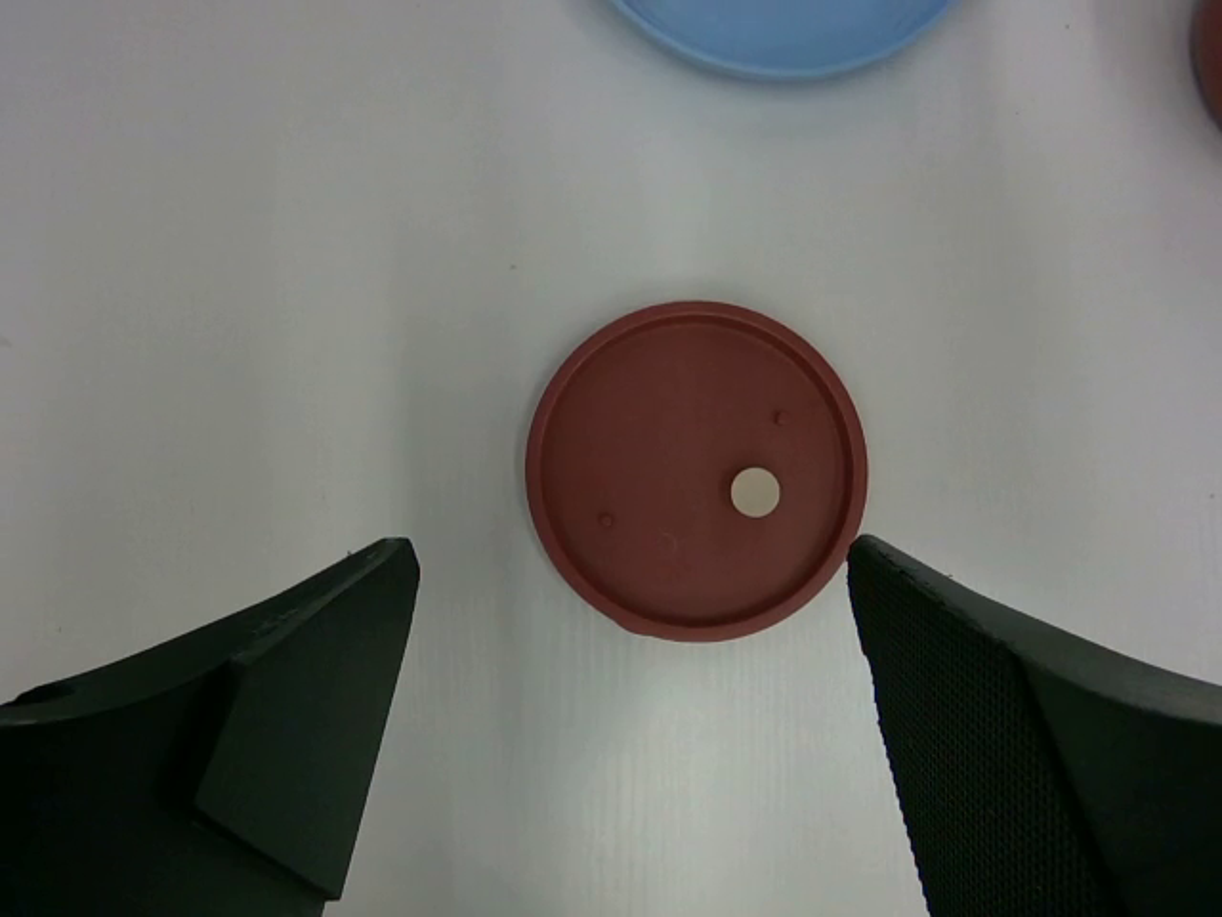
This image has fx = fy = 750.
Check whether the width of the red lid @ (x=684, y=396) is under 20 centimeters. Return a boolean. true
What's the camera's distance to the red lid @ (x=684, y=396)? about 32.4 centimeters
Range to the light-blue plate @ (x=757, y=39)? about 33.8 centimeters
